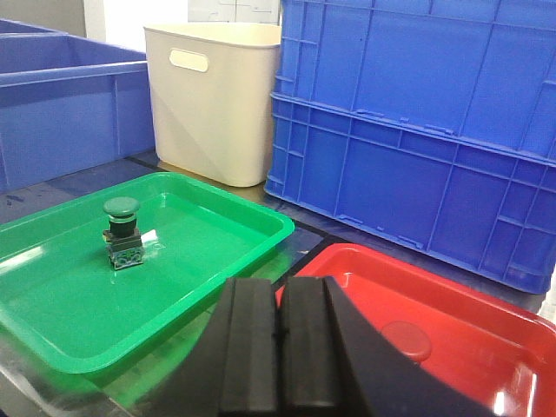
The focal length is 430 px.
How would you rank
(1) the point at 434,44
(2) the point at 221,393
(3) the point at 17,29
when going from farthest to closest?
(3) the point at 17,29
(1) the point at 434,44
(2) the point at 221,393

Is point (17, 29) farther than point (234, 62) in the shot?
Yes

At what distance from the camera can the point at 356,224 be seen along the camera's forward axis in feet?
2.036

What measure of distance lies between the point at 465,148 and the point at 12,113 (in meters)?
0.590

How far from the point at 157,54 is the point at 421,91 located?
1.351 ft

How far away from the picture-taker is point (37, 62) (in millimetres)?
903

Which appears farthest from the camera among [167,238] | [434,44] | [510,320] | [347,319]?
[167,238]

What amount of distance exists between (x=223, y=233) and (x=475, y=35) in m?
0.381

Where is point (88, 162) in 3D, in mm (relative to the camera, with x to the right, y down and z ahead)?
(-317, -58, 726)

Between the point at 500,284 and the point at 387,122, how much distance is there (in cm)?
24.4

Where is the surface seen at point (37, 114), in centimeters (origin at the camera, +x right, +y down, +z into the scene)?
(-34.3, -11.9, 62.1)

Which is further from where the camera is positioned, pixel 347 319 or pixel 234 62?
pixel 234 62

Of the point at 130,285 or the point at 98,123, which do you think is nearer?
the point at 130,285

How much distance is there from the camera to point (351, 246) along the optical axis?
1.715 feet

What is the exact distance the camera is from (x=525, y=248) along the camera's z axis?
503 millimetres

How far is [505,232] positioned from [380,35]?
0.278 metres

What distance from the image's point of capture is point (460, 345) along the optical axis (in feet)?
1.406

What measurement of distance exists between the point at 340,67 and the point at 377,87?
5.6 centimetres

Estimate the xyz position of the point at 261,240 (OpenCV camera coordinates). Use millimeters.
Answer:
(-21, 58, 569)

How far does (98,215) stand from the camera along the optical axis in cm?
58.2

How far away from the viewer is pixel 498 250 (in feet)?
1.711

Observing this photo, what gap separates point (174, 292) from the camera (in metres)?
0.456

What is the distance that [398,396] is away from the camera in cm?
6.5
